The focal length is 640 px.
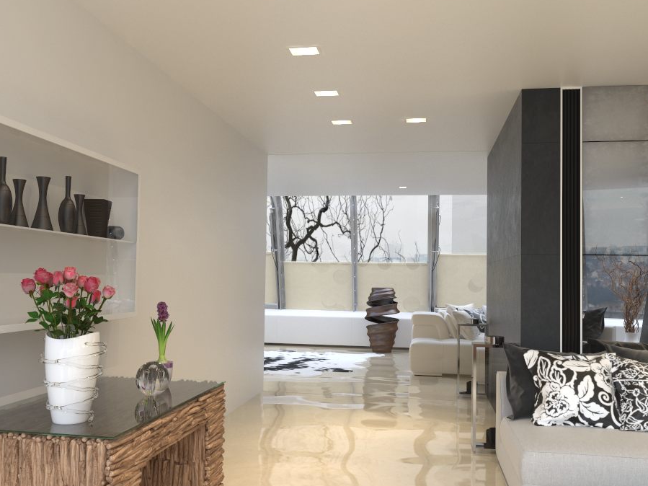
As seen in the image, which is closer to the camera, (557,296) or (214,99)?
(557,296)

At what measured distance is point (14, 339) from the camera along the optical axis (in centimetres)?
303

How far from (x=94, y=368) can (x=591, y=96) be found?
13.8 ft

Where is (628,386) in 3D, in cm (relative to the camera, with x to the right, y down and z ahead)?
(196, 92, 415)

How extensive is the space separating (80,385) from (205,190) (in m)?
3.28

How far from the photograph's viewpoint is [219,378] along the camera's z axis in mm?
6106

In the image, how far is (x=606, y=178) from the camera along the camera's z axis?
498 centimetres

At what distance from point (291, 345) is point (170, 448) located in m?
9.58

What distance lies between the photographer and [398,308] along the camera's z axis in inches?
519

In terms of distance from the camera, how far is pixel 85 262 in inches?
132

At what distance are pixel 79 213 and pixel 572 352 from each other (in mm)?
3433

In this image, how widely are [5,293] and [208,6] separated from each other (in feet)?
6.39

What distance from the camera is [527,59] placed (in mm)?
4451

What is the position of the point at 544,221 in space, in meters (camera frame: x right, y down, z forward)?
(1.72, -0.17, 5.04)

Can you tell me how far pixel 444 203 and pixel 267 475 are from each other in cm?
892

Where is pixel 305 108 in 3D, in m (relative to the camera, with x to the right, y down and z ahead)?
(-0.16, -1.21, 5.77)

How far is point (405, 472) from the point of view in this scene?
14.9 feet

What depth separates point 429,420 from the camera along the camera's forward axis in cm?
631

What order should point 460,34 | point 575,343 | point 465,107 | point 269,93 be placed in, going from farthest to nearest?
point 465,107 → point 269,93 → point 575,343 → point 460,34

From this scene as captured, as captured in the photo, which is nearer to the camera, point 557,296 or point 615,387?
point 615,387

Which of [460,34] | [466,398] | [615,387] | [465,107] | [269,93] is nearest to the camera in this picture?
[460,34]

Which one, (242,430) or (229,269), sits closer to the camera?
(242,430)

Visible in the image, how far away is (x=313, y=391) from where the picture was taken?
775 cm
